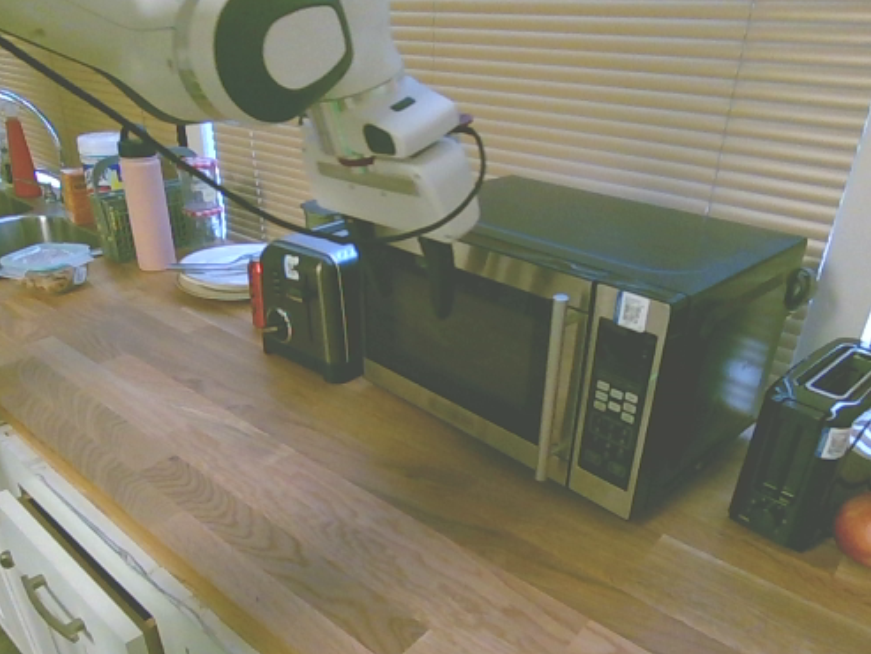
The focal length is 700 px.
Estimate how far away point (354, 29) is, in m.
0.50
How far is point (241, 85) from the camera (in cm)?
45.6
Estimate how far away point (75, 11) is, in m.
0.47
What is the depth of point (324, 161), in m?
0.65
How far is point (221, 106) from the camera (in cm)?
48.3
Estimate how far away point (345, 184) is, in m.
0.64
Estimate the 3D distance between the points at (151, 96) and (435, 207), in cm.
23.2
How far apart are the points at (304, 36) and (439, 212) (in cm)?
16.4
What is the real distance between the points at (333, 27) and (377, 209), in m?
0.18
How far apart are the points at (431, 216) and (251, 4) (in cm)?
20.4
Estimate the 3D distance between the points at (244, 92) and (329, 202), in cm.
22.7
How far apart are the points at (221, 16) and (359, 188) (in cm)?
21.0
